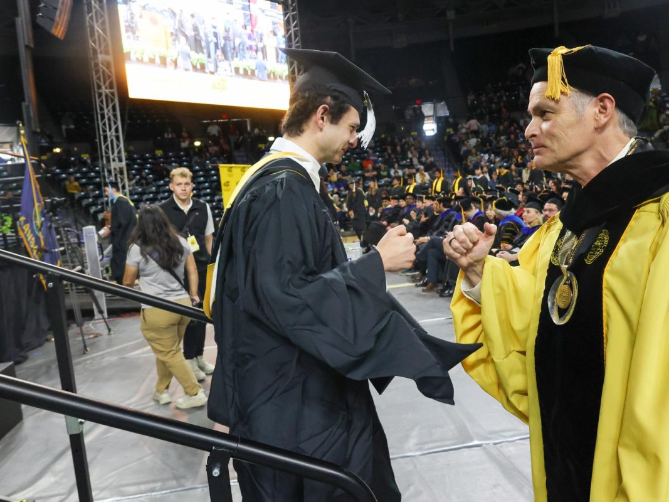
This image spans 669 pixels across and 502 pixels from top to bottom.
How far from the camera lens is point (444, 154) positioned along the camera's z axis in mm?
21458

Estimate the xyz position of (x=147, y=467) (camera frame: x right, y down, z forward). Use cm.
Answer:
(-104, 120, 298)

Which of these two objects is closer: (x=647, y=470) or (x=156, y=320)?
(x=647, y=470)

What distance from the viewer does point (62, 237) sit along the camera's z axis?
783cm

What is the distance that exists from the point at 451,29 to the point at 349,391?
74.0ft

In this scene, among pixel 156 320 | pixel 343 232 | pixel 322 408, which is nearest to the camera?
pixel 322 408

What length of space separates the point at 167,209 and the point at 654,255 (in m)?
4.10

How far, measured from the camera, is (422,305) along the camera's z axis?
6833 millimetres

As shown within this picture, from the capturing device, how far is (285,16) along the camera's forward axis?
43.1 ft

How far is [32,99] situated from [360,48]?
15825 millimetres

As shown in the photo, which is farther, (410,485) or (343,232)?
(343,232)

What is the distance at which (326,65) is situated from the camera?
1606mm

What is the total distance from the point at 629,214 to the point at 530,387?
55 centimetres

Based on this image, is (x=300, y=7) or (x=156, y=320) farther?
(x=300, y=7)

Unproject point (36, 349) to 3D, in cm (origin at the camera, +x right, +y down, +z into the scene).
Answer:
(-310, 102, 559)

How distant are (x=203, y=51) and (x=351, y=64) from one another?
38.2 feet

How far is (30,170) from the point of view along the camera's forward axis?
5598mm

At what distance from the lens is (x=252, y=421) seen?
1.41 m

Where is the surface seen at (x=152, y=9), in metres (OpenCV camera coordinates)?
(-3.81, -5.04, 11.19)

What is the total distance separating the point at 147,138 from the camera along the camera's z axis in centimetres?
1861

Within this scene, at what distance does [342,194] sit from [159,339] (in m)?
12.9

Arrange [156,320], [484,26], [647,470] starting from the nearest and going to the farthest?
[647,470] < [156,320] < [484,26]

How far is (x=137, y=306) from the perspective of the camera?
24.1ft
